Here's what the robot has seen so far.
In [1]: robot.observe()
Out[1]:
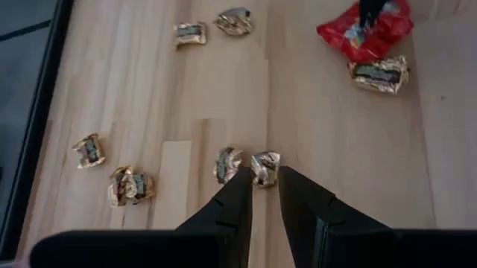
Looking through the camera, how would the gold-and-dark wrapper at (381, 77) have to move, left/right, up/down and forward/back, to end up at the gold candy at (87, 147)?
33.6 centimeters to the left, 6.9 centimeters down and 11.1 centimeters forward
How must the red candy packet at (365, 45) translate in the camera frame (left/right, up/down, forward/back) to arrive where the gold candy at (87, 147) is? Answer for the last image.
32.3 centimeters to the left, 10.0 centimeters down and 10.6 centimeters forward
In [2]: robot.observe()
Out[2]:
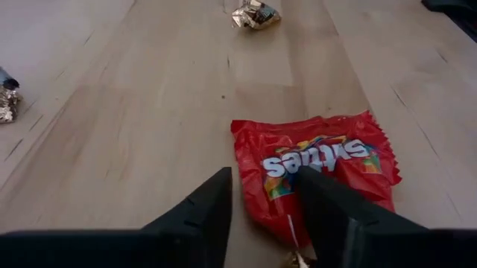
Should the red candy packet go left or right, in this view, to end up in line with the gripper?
left
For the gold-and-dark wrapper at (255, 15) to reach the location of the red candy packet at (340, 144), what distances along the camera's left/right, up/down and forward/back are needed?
3.1 centimeters to the right, 10.0 centimeters down and 8.8 centimeters back
